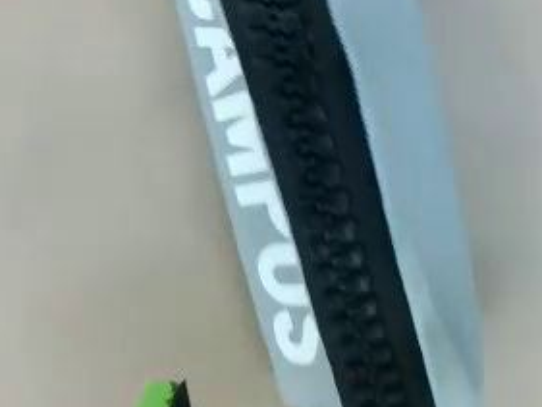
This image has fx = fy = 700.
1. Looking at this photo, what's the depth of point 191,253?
285 mm
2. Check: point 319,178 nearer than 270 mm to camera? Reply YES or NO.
YES
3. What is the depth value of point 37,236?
288 mm
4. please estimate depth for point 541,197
273 mm
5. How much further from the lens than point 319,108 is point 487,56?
83 mm
